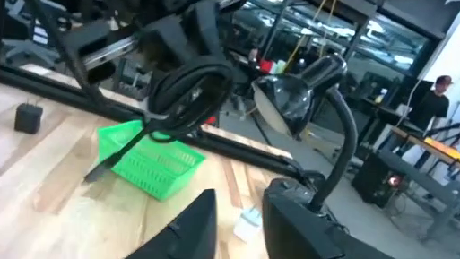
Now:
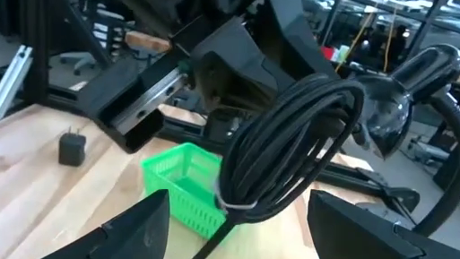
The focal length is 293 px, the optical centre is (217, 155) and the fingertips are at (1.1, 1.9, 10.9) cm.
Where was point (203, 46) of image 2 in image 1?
[151, 25]
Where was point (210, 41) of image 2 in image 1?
[156, 24]
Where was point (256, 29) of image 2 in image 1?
[187, 25]
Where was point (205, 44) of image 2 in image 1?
[153, 25]
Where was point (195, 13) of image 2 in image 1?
[150, 6]
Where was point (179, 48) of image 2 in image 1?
[136, 24]
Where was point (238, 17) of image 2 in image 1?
[177, 15]
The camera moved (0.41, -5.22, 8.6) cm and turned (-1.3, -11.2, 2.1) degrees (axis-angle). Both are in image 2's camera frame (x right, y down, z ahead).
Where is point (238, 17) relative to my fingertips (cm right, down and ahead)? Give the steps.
In image 1: (177, 15)
Lens distortion: small
Corrected for the turn = (177, 15) rotated by (1.3, 11.2, -2.1) degrees = (229, 9)
Shift in x = 229 − 238 = -9 px, too small to triangulate
Estimated depth ≈ 13.3 cm
Right of the camera = (x − centre x) × depth ÷ focal length = (238 − 217) × 13.3 ÷ 293 = 1.0 cm
Down from the camera = (y − centre y) × depth ÷ focal length = (17 − 155) × 13.3 ÷ 293 = -6.3 cm
From the fingertips = (right, down, depth) − fingertips = (1.0, -6.3, 13.3) − (1.1, 1.9, 10.9) = (-0.1, -8.2, 2.4) cm
If I closed now, would that point be between the fingertips? no
